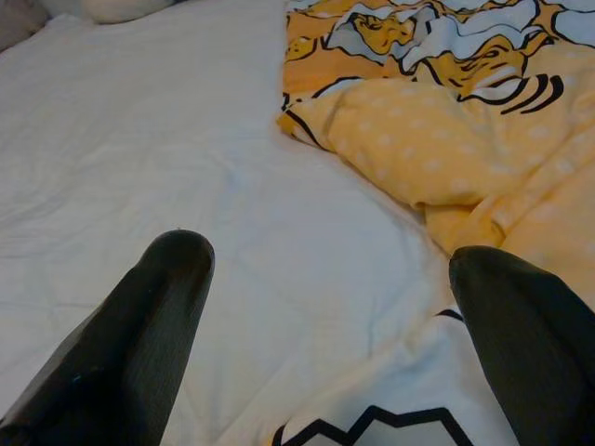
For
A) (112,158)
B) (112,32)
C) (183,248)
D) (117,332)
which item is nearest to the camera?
(117,332)

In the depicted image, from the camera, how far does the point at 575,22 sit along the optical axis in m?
0.44

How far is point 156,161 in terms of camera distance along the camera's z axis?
0.43 meters

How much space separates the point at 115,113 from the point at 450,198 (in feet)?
1.63

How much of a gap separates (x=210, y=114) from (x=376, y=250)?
31.6cm

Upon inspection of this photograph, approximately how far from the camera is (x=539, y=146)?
0.799ft

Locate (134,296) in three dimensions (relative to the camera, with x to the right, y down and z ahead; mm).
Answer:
(-30, 13, 69)

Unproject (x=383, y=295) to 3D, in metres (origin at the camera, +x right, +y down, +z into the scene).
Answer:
(0.055, 0.047, 0.250)

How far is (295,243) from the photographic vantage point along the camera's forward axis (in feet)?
0.98

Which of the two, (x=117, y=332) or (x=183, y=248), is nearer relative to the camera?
(x=117, y=332)

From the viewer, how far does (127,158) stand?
1.469ft

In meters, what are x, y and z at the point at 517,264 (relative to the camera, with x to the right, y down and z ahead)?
(0.048, 0.009, 0.084)

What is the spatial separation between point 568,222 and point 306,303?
0.16 m

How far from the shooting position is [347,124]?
0.34 meters

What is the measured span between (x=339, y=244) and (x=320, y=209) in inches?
1.73

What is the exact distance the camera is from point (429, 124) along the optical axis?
294 millimetres

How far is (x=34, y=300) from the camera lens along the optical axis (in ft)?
0.99

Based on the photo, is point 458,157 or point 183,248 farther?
point 458,157

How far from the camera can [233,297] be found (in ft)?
0.89

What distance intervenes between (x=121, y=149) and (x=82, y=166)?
49mm

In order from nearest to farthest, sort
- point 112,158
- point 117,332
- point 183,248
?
point 117,332 < point 183,248 < point 112,158

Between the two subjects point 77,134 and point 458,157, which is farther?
point 77,134
